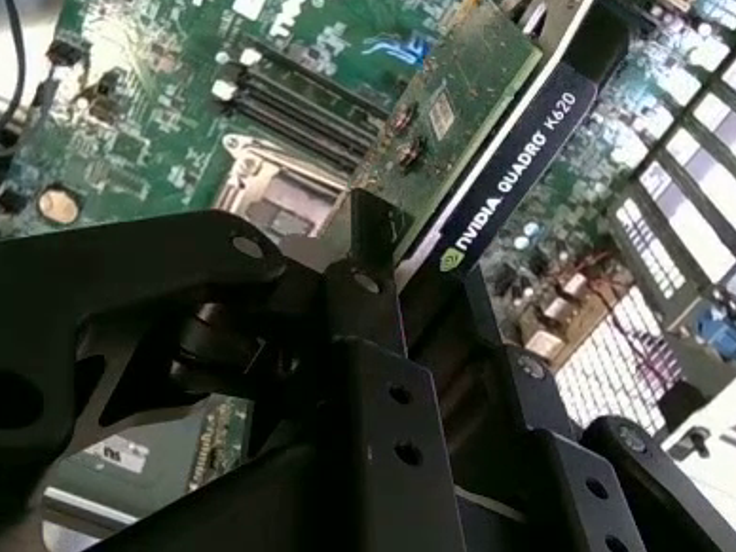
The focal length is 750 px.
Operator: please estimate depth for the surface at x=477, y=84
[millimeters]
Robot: about 133 mm
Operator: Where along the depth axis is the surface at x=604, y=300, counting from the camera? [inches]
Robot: about 15.6 in
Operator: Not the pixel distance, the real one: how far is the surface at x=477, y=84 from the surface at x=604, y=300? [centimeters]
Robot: about 28.8 cm
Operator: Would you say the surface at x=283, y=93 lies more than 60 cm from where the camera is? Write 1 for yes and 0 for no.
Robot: 0
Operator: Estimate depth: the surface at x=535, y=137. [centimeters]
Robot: about 12.4 cm
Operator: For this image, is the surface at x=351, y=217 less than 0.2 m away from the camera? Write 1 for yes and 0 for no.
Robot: 1
